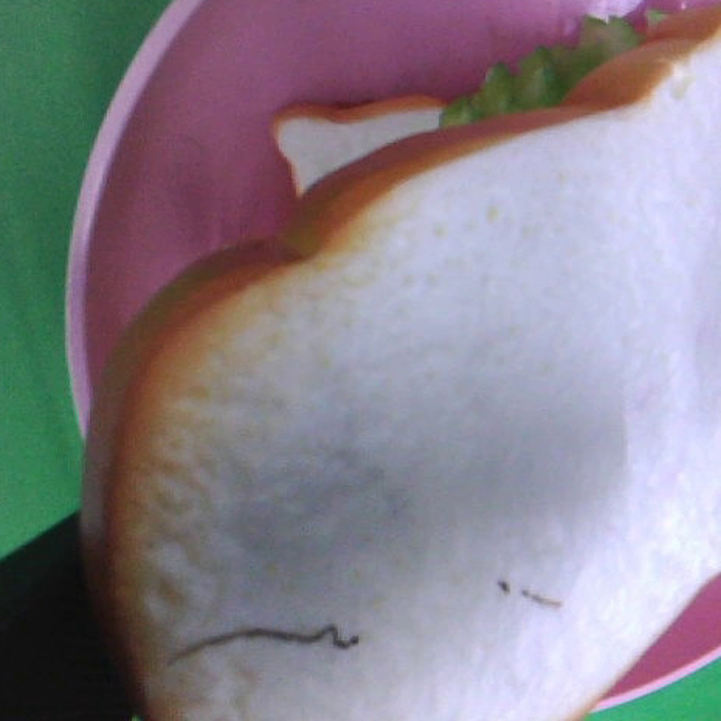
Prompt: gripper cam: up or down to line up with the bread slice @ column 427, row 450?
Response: Up.

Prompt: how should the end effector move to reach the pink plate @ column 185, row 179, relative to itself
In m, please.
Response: 0.056m to the left, 0.044m up, 0.051m forward.

